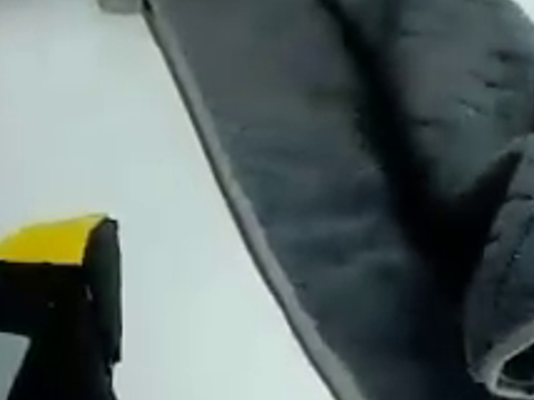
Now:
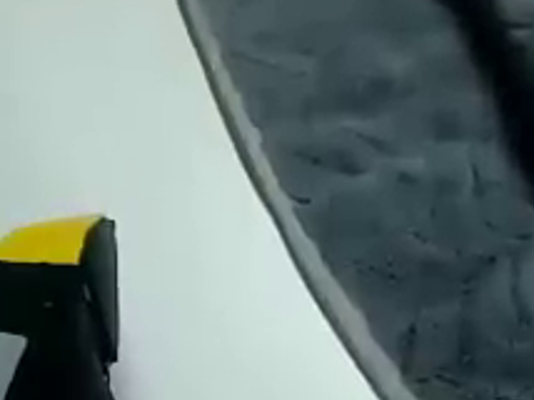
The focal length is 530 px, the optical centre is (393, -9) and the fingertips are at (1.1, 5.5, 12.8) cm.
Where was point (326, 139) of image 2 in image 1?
[320, 235]
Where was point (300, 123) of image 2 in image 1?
[299, 220]
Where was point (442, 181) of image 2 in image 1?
[416, 267]
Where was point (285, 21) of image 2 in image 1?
[285, 136]
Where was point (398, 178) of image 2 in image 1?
[379, 265]
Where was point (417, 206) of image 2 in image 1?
[396, 287]
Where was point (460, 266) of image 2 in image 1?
[431, 333]
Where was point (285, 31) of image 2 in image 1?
[285, 145]
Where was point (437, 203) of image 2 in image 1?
[412, 285]
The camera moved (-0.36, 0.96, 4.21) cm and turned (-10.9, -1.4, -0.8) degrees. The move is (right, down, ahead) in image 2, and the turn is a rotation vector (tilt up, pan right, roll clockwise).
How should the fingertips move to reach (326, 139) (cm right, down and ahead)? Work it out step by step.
In image 1: (320, 235)
Lens distortion: too large to triangulate
Depth by eye ~ 17.6 cm
Right of the camera ~ -2.3 cm
Down from the camera ~ 5.1 cm
From the fingertips = (right, down, depth) - fingertips = (-2.3, 5.1, 17.6) - (1.1, 5.5, 12.8) = (-3.4, -0.4, 4.8) cm
Would the fingertips close on that exact spot? no
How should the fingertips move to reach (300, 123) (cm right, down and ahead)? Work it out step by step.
In image 1: (299, 220)
Lens distortion: too large to triangulate
Depth by eye ~ 18.0 cm
Right of the camera = (x - centre x) * depth / focal length = (300 - 393) * 18.0 / 530 = -3.2 cm
Down from the camera = (y - centre y) * depth / focal length = (123 - (-9)) * 18.0 / 530 = 4.5 cm
From the fingertips = (right, down, depth) - fingertips = (-3.2, 4.5, 18.0) - (1.1, 5.5, 12.8) = (-4.3, -1.0, 5.2) cm
Would the fingertips close on that exact spot? no
